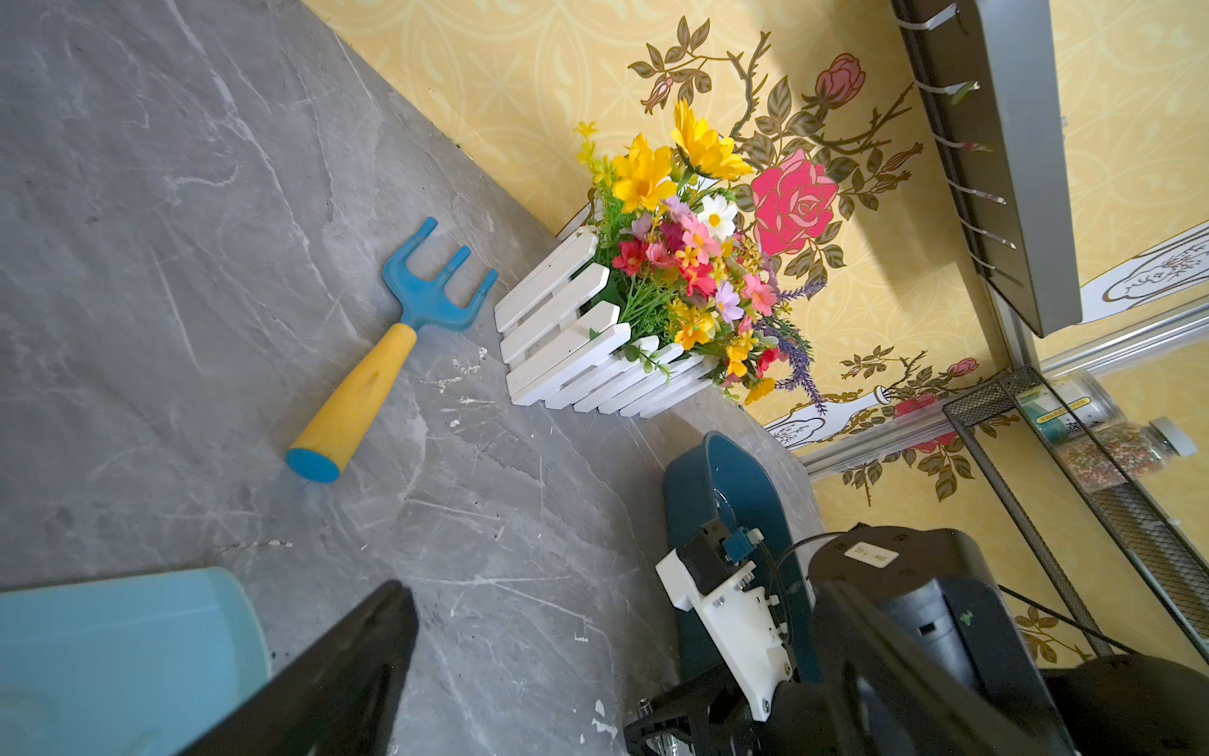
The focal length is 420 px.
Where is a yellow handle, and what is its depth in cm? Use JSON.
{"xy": [321, 452], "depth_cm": 20.0}
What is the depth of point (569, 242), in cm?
32.0
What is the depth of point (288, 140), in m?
0.29
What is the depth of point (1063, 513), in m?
0.63
